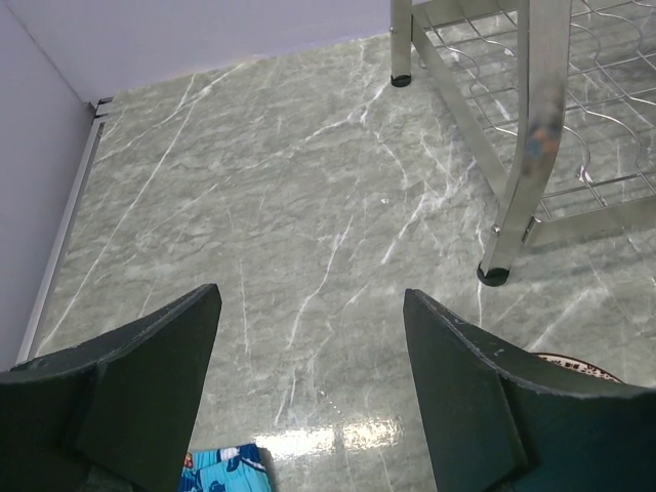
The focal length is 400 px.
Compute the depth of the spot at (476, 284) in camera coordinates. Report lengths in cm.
31.5 centimeters from the camera.
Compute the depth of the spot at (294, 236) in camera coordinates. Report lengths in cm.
36.9 centimeters from the camera.
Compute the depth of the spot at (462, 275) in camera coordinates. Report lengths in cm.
32.2 centimeters from the camera.
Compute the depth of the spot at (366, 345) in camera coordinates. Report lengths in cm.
30.4 centimeters from the camera.
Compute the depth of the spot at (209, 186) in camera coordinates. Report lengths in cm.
42.0 centimeters from the camera.
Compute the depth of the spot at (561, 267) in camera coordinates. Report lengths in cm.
31.2 centimeters from the camera.
